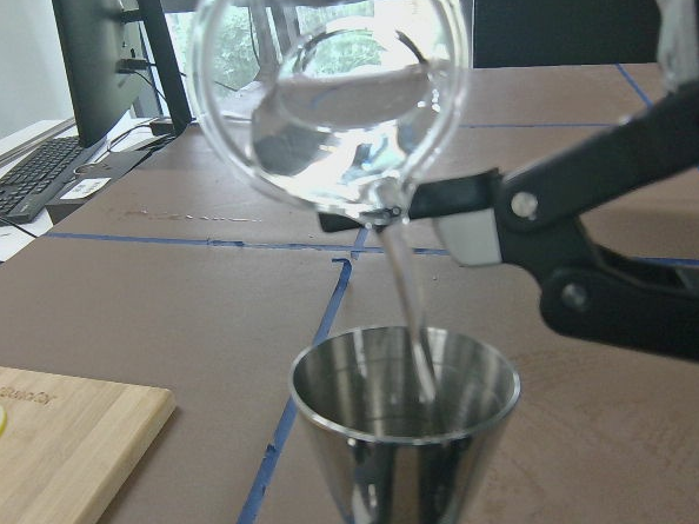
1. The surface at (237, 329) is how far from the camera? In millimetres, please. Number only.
486
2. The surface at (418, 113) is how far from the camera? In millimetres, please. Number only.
188
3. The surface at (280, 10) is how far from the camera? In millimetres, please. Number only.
180
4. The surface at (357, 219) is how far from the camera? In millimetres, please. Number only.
185
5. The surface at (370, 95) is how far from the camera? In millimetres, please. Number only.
191
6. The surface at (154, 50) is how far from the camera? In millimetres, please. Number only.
1026
